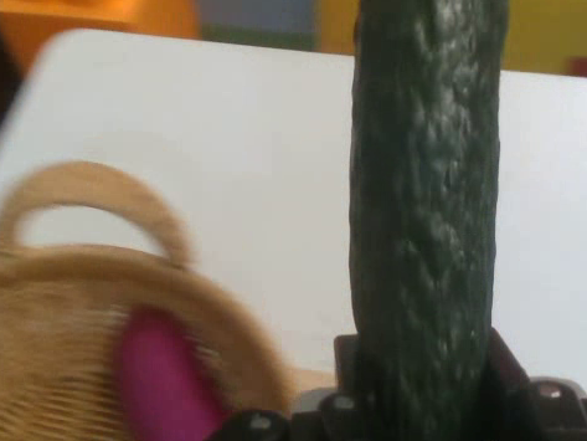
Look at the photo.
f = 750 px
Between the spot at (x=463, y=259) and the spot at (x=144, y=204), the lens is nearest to the spot at (x=463, y=259).
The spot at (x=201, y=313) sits 0.40 metres from the camera.
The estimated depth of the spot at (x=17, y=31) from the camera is 0.98 metres.
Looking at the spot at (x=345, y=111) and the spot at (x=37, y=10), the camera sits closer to the spot at (x=345, y=111).
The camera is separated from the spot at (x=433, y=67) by 0.14 metres.
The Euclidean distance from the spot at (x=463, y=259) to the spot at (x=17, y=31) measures 0.95 metres.
